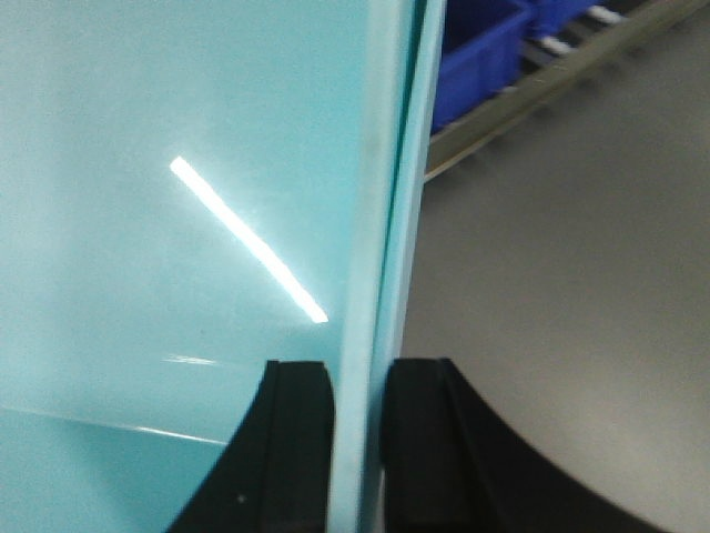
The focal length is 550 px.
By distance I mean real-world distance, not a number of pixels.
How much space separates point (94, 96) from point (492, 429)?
180 mm

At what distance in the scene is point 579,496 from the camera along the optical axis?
6.9cm

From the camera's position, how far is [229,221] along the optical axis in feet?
0.628

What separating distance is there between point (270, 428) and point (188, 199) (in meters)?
0.124

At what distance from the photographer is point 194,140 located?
0.192 metres

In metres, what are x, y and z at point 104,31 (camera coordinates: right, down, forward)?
(-0.087, -0.076, 0.194)

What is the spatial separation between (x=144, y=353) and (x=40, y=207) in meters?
0.067

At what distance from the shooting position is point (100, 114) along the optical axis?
0.198 m

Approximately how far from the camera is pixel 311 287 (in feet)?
0.625

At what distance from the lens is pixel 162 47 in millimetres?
190

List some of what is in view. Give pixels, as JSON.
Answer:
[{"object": "floor", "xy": [555, 279]}]

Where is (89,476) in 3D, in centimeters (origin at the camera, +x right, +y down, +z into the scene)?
(-9.4, 8.1, 19.7)

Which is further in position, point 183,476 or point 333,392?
point 183,476

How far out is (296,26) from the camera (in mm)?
181

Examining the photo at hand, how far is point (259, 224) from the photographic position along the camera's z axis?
0.190 meters

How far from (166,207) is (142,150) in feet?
0.072

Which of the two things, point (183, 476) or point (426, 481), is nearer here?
point (426, 481)
